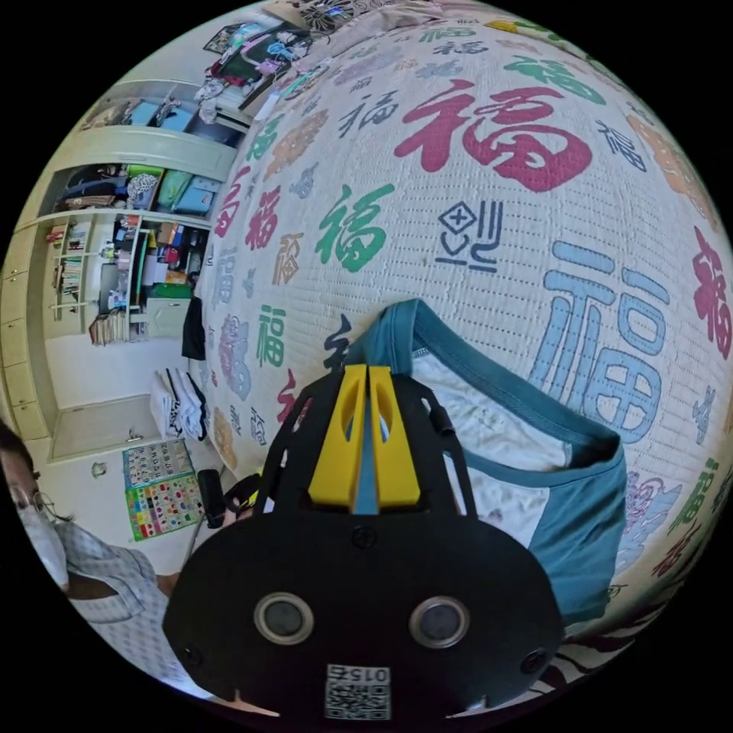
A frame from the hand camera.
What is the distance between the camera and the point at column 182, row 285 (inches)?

Maybe 76.5 in.

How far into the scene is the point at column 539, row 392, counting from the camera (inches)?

Maybe 6.0 in.

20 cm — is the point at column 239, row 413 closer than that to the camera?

nope

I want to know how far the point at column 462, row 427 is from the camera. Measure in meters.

About 0.194 m.

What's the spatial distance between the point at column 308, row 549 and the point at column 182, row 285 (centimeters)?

About 317.3 cm apart.

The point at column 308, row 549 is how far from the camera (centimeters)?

It's roughly 4.1 cm from the lens.

